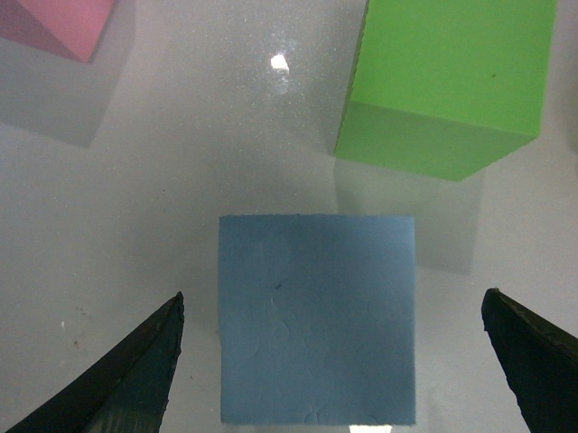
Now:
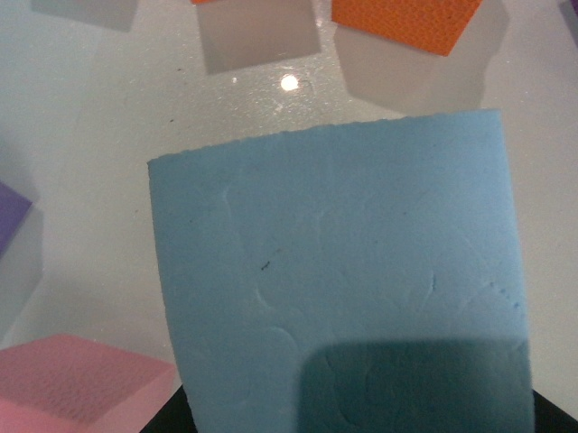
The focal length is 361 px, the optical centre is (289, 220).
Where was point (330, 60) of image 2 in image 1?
out of view
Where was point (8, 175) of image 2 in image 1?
out of view
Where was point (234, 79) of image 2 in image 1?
out of view
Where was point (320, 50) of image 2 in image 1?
out of view
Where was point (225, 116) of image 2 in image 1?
out of view
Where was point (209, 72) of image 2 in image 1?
out of view
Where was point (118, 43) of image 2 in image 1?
out of view
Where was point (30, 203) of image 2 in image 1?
out of view
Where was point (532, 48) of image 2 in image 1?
out of view
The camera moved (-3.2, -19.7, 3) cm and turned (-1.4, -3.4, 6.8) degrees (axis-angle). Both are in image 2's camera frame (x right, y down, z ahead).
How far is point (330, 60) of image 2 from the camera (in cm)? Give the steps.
Same point in image 1: out of view, so can't triangulate
Depth: about 18.3 cm
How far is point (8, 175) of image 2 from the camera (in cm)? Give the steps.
Same point in image 1: out of view, so can't triangulate
Depth: about 19.3 cm
